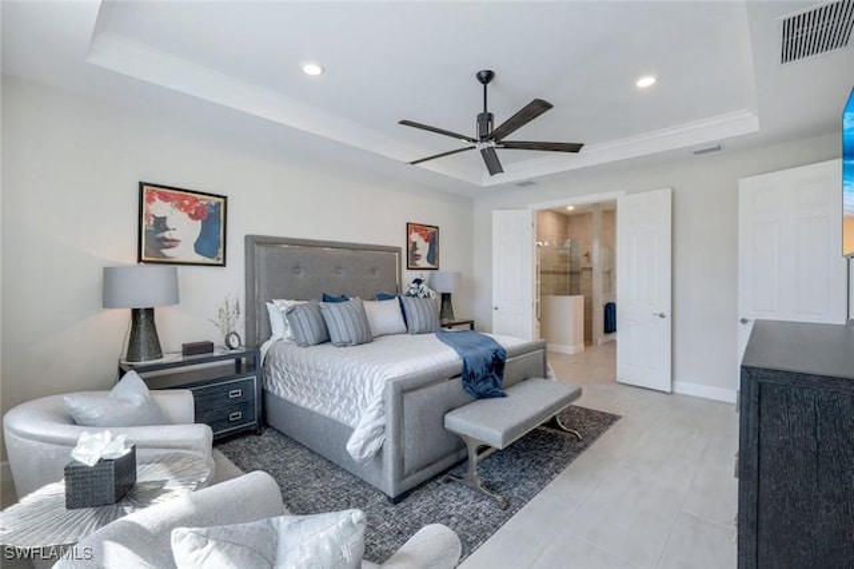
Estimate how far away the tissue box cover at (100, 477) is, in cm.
123.3
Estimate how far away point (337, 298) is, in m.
3.77
